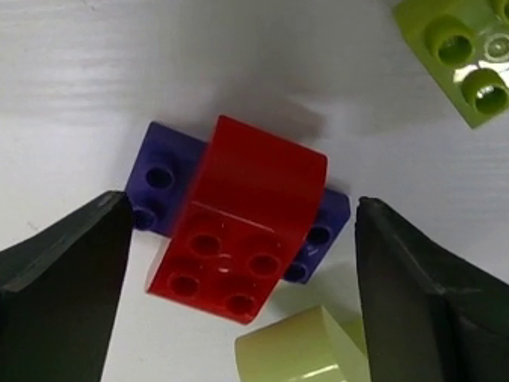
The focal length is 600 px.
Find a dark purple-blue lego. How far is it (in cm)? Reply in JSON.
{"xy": [166, 162], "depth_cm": 16.2}
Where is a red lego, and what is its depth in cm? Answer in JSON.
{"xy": [248, 215], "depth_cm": 15.1}
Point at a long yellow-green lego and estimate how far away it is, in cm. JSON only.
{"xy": [301, 366], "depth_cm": 17.4}
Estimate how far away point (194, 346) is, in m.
0.219
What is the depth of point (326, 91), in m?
0.161
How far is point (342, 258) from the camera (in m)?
0.193
